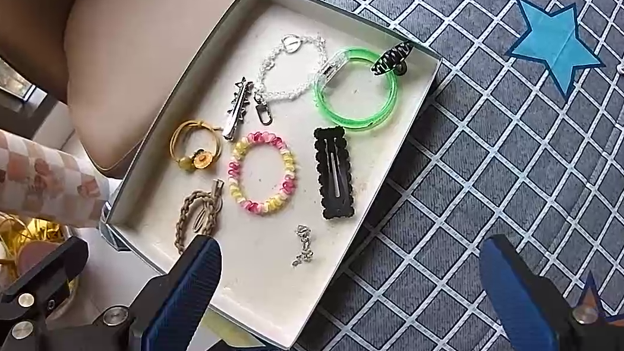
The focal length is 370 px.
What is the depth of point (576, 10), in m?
0.372
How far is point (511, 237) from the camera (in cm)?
31.4
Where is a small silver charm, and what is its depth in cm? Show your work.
Position in the image: (305, 241)
Opposite edges: (301, 263), (307, 226)
Apparent span = √((307 − 301)² + (263 − 226)²) = 37 px
True span ≈ 3.4 cm
Distance from the camera = focal length × true span / apparent span = 370 × 3.4 / 37 = 34.0 cm
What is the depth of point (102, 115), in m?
0.482
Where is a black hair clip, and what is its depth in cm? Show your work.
Position in the image: (335, 172)
Opposite edges: (329, 128), (340, 218)
Apparent span = √((340 − 329)² + (218 − 128)²) = 91 px
True span ≈ 8.0 cm
Distance from the camera = focal length × true span / apparent span = 370 × 8.0 / 91 = 32.5 cm
